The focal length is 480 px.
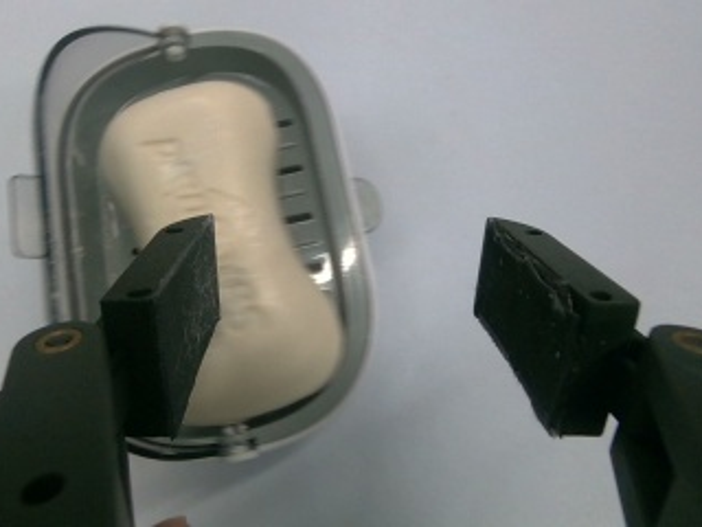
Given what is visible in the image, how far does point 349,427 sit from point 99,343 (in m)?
0.116

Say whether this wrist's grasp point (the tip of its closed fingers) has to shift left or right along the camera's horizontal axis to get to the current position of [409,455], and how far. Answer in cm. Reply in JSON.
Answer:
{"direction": "right", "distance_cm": 2.3}

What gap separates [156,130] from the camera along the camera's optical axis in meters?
0.134

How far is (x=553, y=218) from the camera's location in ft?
0.665

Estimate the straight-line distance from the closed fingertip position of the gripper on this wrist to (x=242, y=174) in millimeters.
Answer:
47

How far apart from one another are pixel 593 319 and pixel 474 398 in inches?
4.46

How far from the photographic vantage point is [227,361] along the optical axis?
11.9cm

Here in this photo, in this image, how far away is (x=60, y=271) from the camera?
0.435 feet

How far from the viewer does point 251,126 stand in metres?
0.141

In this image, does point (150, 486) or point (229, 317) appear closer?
point (229, 317)

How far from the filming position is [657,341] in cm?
7.6

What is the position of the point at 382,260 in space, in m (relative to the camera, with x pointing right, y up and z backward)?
(0.012, 0.001, -0.186)

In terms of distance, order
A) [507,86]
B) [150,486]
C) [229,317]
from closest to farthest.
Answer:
[229,317]
[150,486]
[507,86]

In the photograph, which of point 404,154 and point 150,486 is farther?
point 404,154

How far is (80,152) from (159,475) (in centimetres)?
10.9

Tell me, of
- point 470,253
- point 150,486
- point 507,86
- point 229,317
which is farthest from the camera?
point 507,86

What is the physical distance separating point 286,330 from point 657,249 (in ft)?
0.543

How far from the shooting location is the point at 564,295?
0.080 meters

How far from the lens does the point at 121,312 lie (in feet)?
0.233

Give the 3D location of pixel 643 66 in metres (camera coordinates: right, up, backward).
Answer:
(0.135, 0.091, -0.228)

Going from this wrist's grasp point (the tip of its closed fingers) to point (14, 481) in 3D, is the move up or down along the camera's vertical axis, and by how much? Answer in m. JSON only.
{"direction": "down", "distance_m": 0.028}

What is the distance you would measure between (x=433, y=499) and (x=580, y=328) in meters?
0.119

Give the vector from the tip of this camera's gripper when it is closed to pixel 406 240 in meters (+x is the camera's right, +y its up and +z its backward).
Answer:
(0.024, 0.004, -0.082)

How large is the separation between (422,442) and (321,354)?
0.063m

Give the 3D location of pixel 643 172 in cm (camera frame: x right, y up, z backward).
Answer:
(12.6, 4.0, -21.4)

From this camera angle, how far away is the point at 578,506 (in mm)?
178

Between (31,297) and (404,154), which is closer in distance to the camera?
(31,297)
